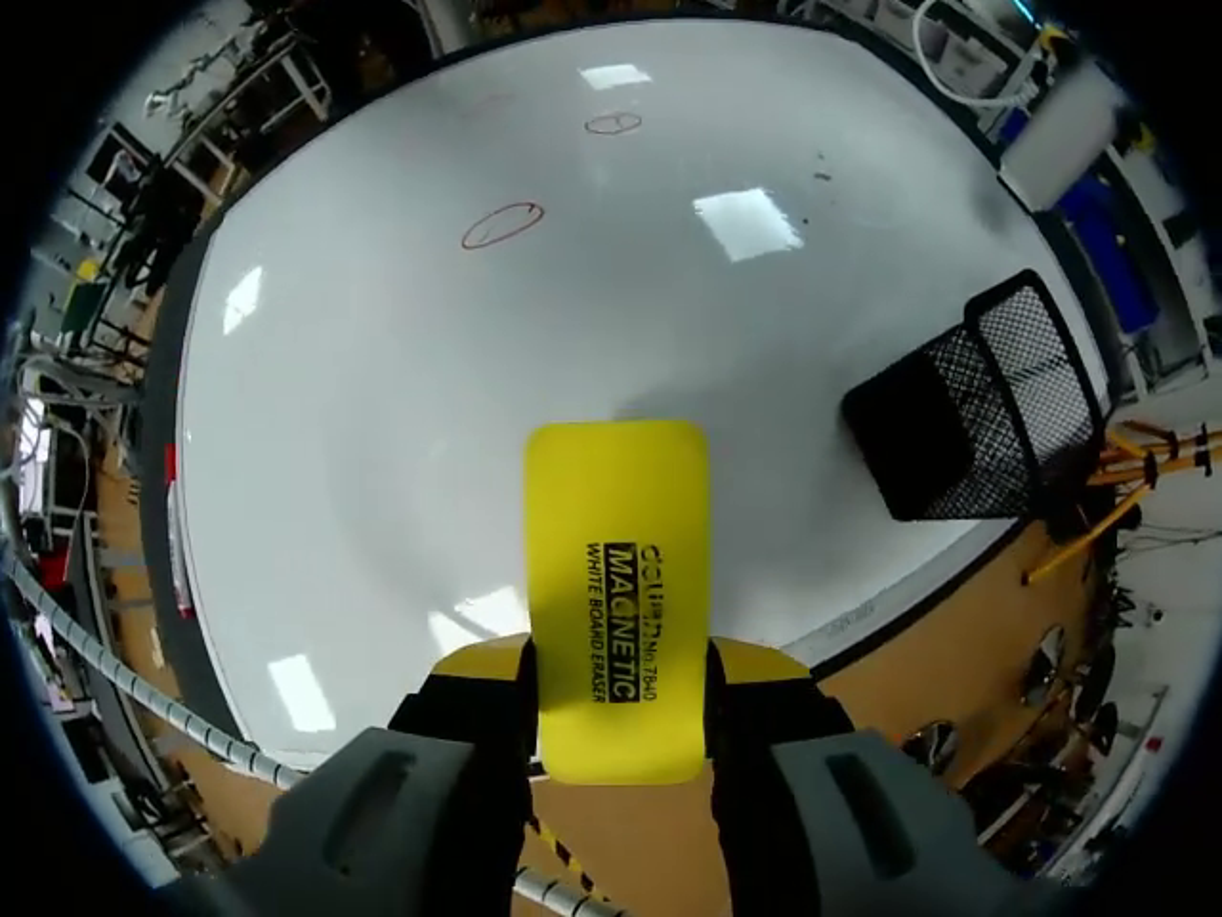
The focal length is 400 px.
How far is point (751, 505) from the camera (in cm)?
17.0
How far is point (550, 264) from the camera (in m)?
0.188
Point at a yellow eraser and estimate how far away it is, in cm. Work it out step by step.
Location: (617, 491)
Edges: (527, 602), (709, 602)
Apparent span = 709 - 527 = 182 px
Real span ≈ 4.4 cm
Depth = focal length · real span / apparent span = 400 · 4.4 / 182 = 9.7 cm
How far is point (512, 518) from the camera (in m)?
0.173
